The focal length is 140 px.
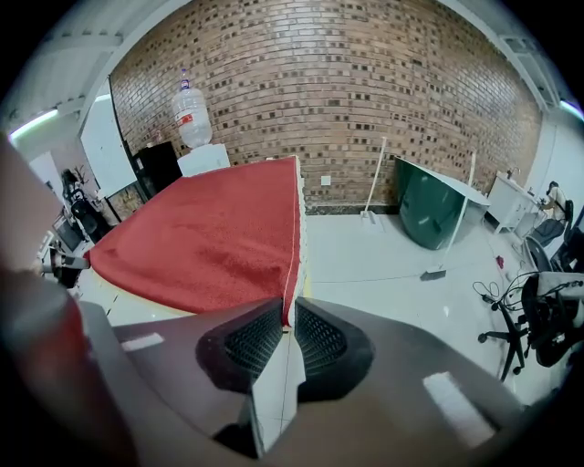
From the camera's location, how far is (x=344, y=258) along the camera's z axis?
1.029 m

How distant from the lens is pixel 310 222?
1.419 metres

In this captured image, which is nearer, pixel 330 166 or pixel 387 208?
pixel 330 166

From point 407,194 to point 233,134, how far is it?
61.80 inches

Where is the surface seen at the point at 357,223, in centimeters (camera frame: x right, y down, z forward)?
(67.5, -9.2, 132.2)

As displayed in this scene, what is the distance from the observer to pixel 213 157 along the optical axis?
2.851ft

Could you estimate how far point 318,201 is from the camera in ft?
4.581

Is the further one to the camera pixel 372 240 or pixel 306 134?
pixel 372 240

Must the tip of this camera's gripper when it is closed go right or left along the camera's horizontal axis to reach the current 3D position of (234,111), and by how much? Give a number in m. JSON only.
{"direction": "left", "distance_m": 0.452}

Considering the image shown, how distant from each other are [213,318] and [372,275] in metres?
1.072

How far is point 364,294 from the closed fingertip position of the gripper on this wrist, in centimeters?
92.0

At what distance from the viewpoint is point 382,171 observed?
1093 millimetres

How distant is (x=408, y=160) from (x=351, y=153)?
1.884ft

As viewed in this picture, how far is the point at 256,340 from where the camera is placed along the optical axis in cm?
7.4

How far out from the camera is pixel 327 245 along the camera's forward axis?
1150 mm

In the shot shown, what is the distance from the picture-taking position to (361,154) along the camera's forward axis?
1.031m

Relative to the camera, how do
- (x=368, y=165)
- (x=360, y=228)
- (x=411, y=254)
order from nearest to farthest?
(x=411, y=254) < (x=368, y=165) < (x=360, y=228)

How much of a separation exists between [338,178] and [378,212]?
616 mm

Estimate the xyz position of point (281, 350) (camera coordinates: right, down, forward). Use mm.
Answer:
(-49, 638, 609)

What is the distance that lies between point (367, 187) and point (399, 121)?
2.181 feet

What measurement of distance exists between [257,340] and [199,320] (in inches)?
1.52

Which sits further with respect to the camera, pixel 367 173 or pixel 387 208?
pixel 387 208

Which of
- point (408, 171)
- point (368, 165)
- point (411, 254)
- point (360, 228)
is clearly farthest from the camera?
point (360, 228)

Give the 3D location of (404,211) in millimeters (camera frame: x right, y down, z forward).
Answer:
(1026, -188, 1032)

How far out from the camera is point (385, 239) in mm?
1114

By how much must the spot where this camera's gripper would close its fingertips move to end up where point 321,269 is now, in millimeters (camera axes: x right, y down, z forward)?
(235, 223, 877)

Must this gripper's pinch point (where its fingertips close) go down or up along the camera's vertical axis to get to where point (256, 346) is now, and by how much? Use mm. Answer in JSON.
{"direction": "down", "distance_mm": 21}
